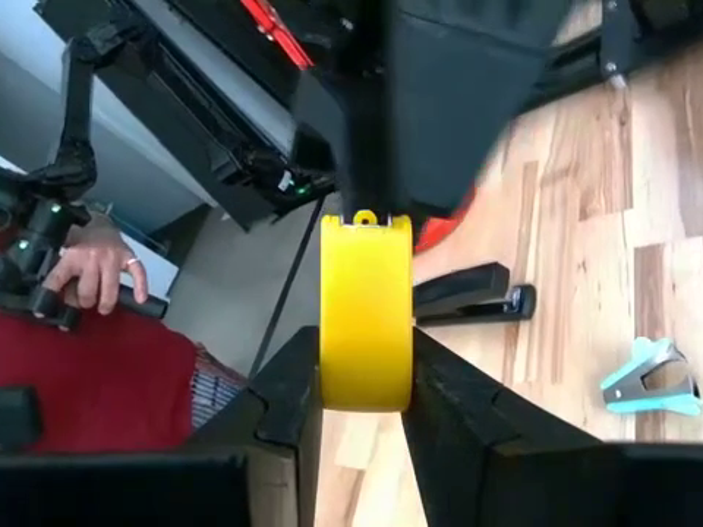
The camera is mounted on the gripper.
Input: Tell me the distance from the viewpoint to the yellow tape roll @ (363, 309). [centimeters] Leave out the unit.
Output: 9.4
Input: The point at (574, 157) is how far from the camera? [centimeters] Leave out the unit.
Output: 49.3
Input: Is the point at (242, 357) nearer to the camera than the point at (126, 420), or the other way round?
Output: point at (126, 420)
